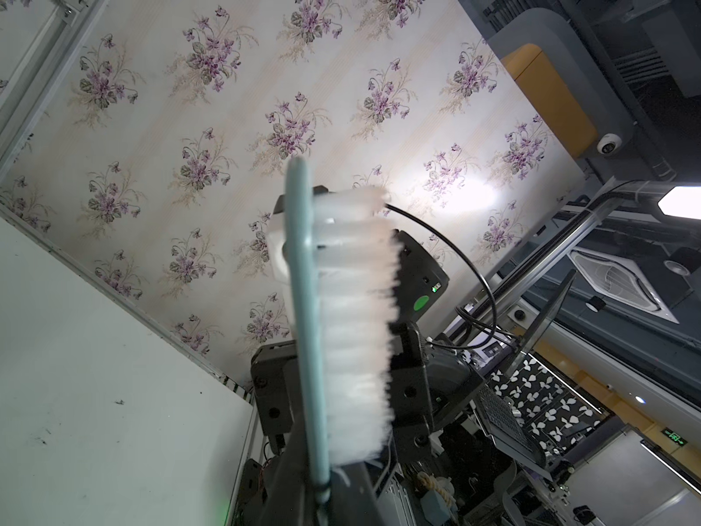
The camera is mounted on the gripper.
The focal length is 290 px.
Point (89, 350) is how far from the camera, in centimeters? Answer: 45.7
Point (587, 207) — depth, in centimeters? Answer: 75.1
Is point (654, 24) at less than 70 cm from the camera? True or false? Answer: False.
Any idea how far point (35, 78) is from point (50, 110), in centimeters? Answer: 5.5
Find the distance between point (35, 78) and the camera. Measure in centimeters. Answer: 50.9
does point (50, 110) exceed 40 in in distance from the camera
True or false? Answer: False.
